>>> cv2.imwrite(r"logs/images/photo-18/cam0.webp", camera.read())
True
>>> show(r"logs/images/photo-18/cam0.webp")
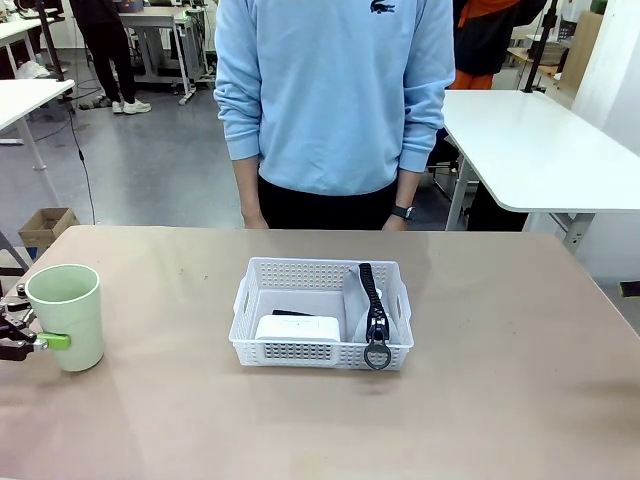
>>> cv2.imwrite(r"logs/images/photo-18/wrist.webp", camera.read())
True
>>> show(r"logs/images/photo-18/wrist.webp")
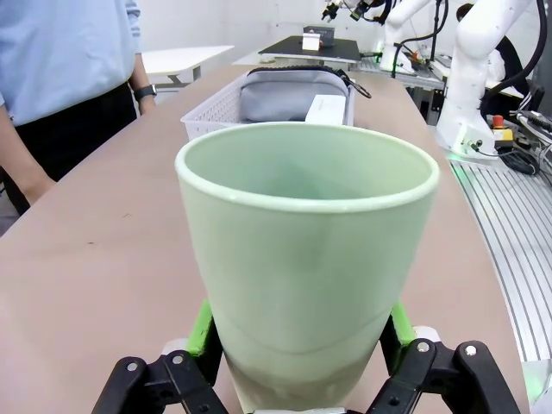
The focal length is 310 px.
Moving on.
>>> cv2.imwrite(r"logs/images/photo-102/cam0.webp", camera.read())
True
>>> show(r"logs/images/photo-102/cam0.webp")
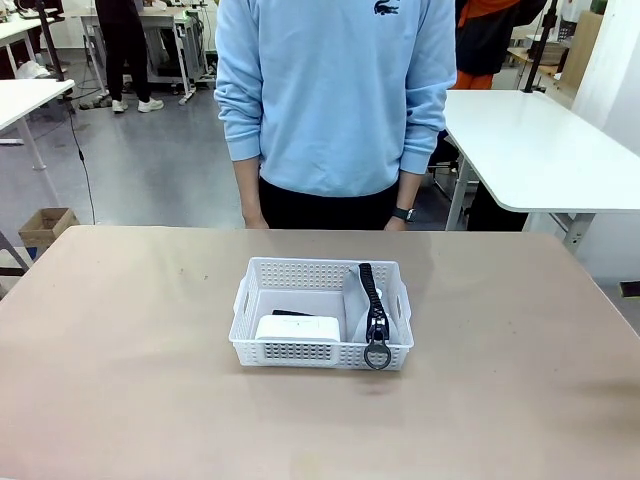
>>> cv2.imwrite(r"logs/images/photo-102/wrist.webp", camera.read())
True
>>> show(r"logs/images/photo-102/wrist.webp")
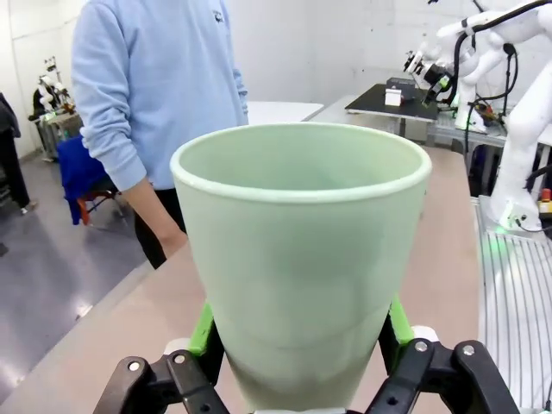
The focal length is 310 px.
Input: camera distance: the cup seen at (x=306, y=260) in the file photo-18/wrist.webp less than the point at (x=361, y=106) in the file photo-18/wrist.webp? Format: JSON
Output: {"result": true}
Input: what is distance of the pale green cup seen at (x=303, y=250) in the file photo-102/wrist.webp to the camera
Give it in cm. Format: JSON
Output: {"result_cm": 7.1}
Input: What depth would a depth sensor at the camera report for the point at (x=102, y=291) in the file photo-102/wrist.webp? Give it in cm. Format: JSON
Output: {"result_cm": 169.7}
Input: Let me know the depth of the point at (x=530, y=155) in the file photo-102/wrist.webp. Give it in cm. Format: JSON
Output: {"result_cm": 68.8}
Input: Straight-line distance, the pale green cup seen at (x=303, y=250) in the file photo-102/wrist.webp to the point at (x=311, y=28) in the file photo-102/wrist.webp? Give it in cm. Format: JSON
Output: {"result_cm": 343.6}
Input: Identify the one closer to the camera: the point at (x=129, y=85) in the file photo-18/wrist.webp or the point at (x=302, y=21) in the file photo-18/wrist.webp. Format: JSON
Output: {"result": "point at (x=129, y=85) in the file photo-18/wrist.webp"}
